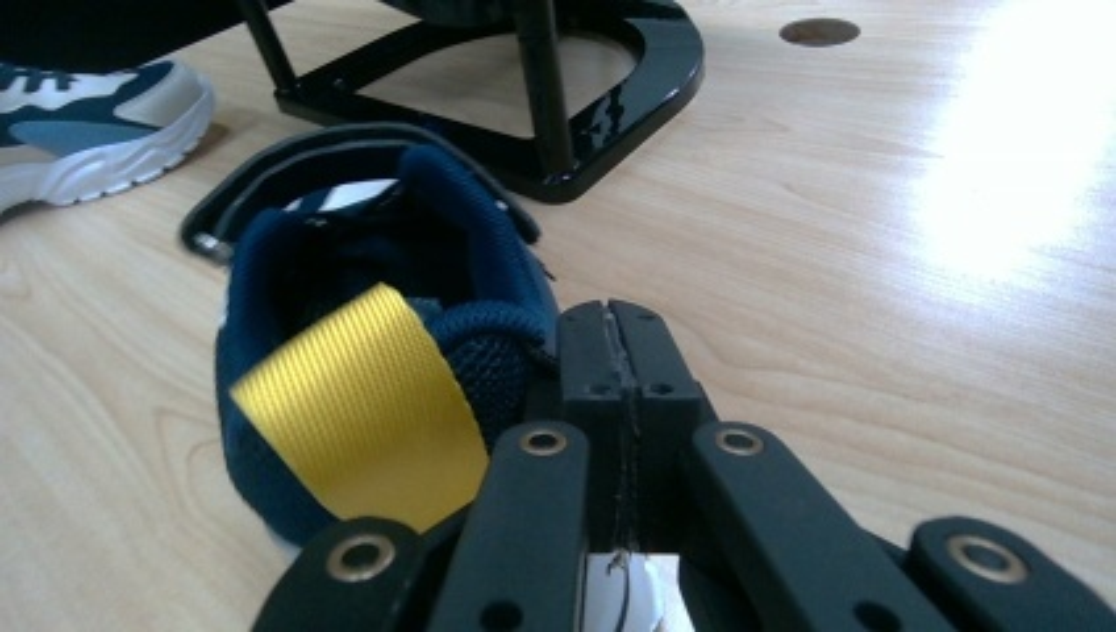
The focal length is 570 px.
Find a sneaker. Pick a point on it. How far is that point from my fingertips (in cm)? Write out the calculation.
Where the fingertips would meet: pixel (602, 348), depth ≈ 11.2 cm
Sneaker: pixel (98, 130), depth ≈ 33.6 cm
Ahead = object depth - fingertip depth = 33.6 - 11.2 = 22.4 cm
Right of the fingertips ≈ -28.0 cm
Down from the fingertips ≈ -11.6 cm
Distance = sqrt(ahead^2 + right^2 + down^2) = sqrt(22.4^2 + (-28.0)^2 + (-11.6)^2) = 37.7 cm
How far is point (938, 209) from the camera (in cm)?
23.9
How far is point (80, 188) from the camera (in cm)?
34.5
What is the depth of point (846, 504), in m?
0.158
